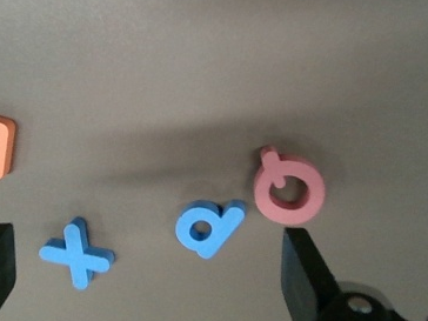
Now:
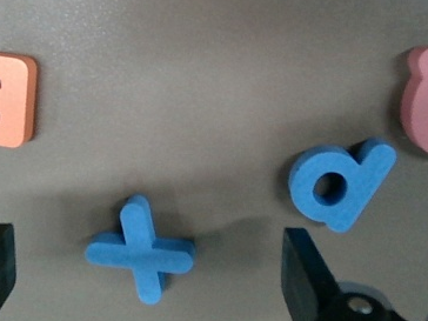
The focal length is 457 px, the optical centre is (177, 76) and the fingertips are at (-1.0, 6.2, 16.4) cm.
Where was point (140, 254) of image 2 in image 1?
[75, 257]
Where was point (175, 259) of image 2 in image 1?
[98, 262]
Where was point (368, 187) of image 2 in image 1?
[224, 233]
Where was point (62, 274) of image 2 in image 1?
[23, 263]
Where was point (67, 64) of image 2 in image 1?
[36, 126]
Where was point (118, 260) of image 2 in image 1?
[60, 259]
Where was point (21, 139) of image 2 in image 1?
[1, 174]
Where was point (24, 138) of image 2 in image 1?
[3, 173]
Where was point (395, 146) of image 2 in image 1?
[244, 209]
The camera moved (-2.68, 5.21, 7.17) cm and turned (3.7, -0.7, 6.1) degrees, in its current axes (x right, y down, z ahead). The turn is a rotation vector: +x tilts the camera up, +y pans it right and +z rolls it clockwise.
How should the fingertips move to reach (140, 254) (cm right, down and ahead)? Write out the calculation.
In image 1: (75, 257)
Lens distortion: small
Corrected for the turn = (75, 257) rotated by (-3.7, 0.7, -6.1) degrees = (100, 301)
Shift in y = 301 − 254 = 47 px
Pixels from centre = 301 − 76 = 225 px
Depth = (focal length × move down − pixels from centre × move ahead) / shift = (457 × 5.21 − 225 × 7.17) / 47 = (2380.97 − 1613.25) / 47 = 767.72 / 47 = 16.3 cm
Right of the camera = (x − centre x) × depth / focal length = (140 − 177) × 16.3 / 457 = -1.3 cm
Down from the camera = (y − centre y) × depth / focal length = (254 − 76) × 16.3 / 457 = 6.3 cm
From the fingertips = (right, down, depth) − fingertips = (-1.3, 6.3, 16.3) − (-1.0, 6.2, 16.4) = (-0.3, 0.1, -0.1) cm
Would closing now pinch that exact spot? yes
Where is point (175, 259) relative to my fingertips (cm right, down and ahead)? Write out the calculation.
In image 1: (98, 262)
Lens distortion: small
Corrected for the turn = (98, 262) rotated by (-3.7, 0.7, -6.1) degrees = (124, 304)
Shift in x = 124 − 175 = -51 px
Pixels from centre = 124 − 177 = -53 px
Depth = (focal length × move right − pixels from centre × move ahead) / shift = (457 × (-2.68) − (-53) × 7.17) / (-51) = (-1224.76 − (-380.01)) / (-51) = -844.75 / (-51) = 16.6 cm
Right of the camera = (x − centre x) × depth / focal length = (175 − 177) × 16.6 / 457 = -0.1 cm
Down from the camera = (y − centre y) × depth / focal length = (259 − 76) × 16.6 / 457 = 6.6 cm
From the fingertips = (right, down, depth) − fingertips = (-0.1, 6.6, 16.6) − (-1.0, 6.2, 16.4) = (0.9, 0.4, 0.2) cm
Would closing now pinch that exact spot? yes
